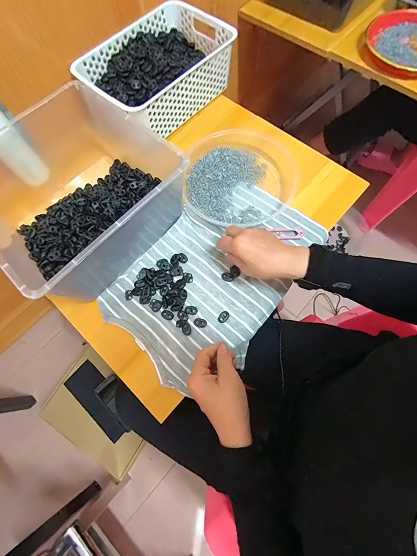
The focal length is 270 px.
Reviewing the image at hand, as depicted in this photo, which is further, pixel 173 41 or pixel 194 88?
pixel 173 41

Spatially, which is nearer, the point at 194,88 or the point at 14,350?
the point at 194,88

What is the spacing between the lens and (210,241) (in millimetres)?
519

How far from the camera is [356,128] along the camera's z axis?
35.24 inches

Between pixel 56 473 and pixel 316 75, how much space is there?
1540mm

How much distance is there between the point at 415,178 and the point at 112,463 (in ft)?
4.25

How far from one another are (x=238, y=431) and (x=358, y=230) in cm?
100.1

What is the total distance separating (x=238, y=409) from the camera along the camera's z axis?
326 mm

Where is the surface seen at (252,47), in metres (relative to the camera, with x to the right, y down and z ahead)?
(0.152, -0.791, 0.926)

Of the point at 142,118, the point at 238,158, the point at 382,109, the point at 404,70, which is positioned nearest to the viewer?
the point at 142,118

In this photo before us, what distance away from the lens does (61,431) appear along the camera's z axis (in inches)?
32.08

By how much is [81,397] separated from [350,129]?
48.80 inches

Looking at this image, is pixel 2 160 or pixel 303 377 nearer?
pixel 303 377

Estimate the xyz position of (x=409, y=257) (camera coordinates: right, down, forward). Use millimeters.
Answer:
(774, -77, 1039)

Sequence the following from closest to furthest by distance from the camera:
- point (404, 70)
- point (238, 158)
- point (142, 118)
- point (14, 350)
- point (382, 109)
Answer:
point (142, 118) < point (238, 158) < point (404, 70) < point (382, 109) < point (14, 350)

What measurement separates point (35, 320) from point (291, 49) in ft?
4.32

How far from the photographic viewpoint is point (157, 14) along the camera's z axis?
0.61 m

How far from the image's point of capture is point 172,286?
0.49 m

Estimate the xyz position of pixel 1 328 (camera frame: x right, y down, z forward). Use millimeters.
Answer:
(-705, 171, 918)

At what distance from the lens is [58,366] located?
3.375 ft

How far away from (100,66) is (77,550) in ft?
3.30

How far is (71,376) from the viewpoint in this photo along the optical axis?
2.850 feet

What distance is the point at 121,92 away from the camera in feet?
1.90
